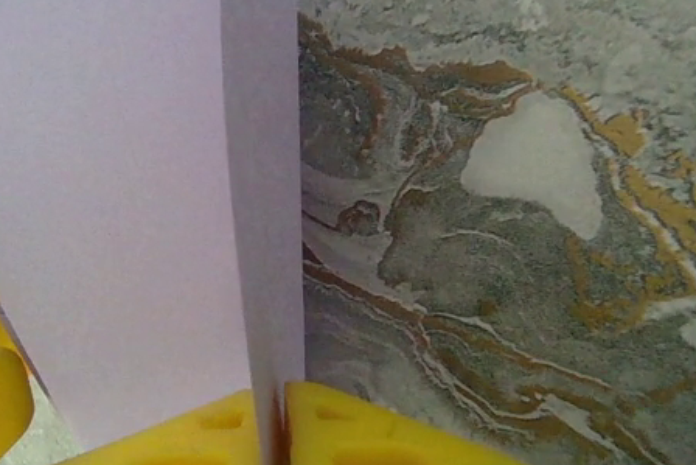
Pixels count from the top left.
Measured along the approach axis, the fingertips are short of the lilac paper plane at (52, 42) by 4 centimeters.
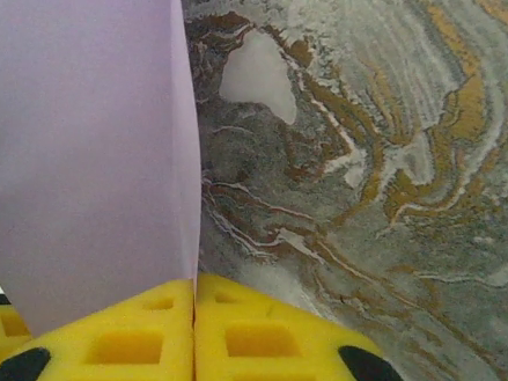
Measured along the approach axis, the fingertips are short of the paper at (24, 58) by 2 centimeters.
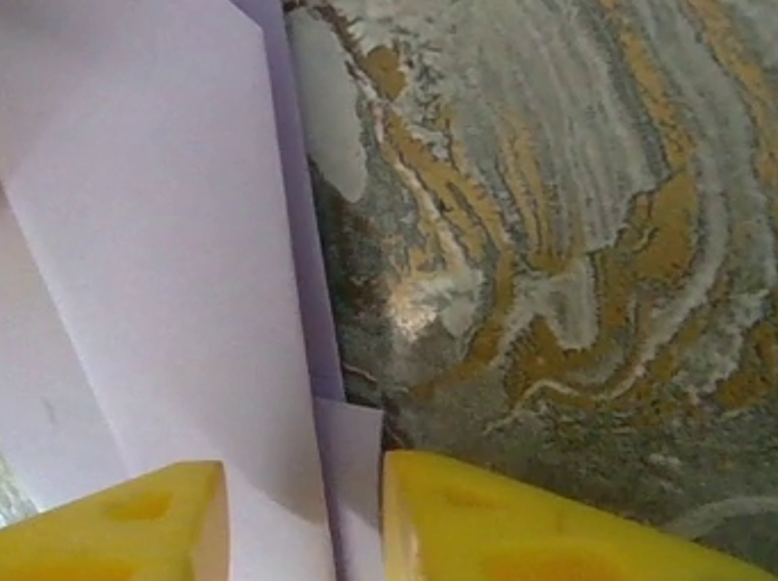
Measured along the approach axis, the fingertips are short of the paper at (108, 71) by 4 centimeters.
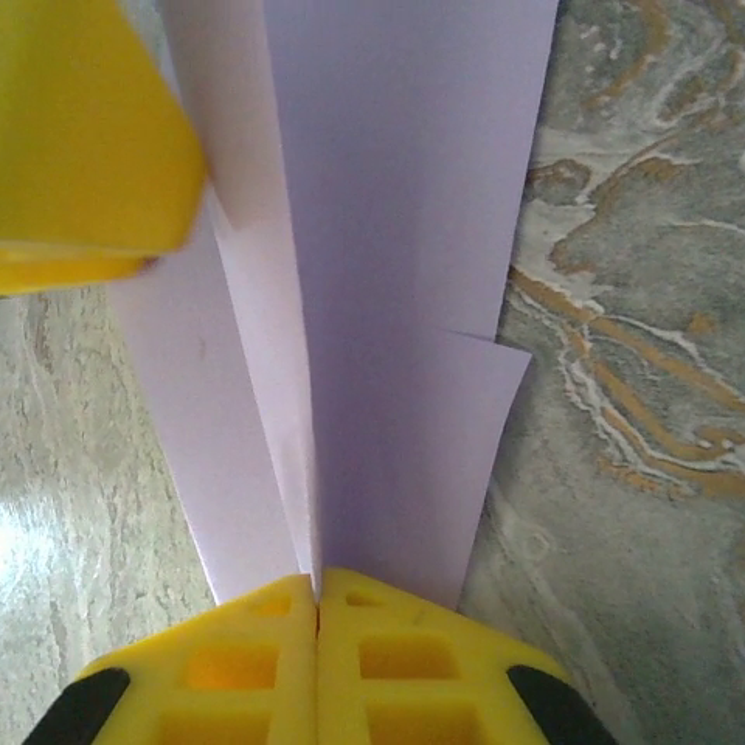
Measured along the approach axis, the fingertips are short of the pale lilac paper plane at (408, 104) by 4 centimeters.
